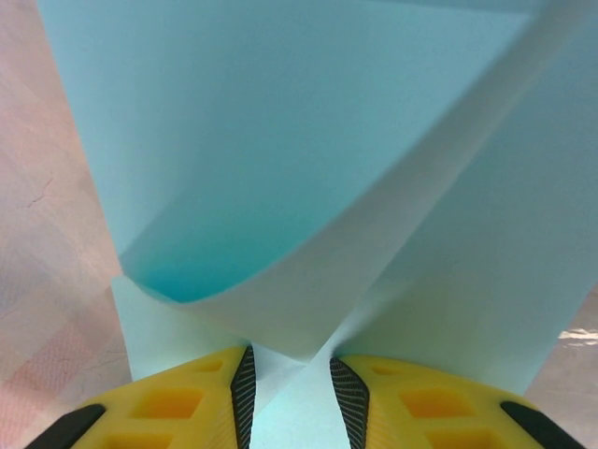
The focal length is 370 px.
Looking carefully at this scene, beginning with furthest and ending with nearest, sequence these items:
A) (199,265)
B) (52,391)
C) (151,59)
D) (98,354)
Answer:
(52,391)
(98,354)
(199,265)
(151,59)

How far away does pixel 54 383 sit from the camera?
14.6 centimetres

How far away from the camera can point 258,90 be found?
0.060 metres

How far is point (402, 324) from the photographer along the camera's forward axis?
0.072m

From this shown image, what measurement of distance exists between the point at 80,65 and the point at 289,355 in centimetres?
7.5

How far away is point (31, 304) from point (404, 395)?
0.373 feet

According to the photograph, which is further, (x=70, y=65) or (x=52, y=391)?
(x=52, y=391)

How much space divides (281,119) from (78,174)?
0.151ft

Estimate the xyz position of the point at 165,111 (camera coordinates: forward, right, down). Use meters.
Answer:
(0.065, -0.023, -0.020)

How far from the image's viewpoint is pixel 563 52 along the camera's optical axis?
4.7 centimetres

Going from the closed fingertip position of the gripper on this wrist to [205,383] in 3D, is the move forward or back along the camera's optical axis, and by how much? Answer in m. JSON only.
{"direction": "back", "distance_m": 0.023}

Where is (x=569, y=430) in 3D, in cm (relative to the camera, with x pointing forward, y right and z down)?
(7.3, 5.5, 4.1)

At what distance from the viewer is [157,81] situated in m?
0.062

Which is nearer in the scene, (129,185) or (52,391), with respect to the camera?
(129,185)

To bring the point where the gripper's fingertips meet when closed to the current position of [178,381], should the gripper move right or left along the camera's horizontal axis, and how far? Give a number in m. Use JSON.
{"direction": "left", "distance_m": 0.024}

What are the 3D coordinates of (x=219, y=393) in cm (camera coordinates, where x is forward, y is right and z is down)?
(6.6, -1.4, 3.0)

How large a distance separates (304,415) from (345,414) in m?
0.018

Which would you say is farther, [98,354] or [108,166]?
[98,354]

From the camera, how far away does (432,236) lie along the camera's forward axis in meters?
0.063

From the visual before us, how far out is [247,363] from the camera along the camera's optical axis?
0.085m

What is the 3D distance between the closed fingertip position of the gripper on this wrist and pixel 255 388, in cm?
1.9

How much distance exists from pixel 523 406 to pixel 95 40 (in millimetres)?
93

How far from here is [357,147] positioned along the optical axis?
0.060 metres

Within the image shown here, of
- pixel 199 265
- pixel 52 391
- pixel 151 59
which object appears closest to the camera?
pixel 151 59

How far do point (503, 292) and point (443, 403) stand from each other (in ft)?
0.079

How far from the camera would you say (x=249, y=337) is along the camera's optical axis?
92 millimetres

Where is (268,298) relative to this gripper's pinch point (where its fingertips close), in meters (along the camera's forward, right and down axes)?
(-0.011, -0.007, -0.019)
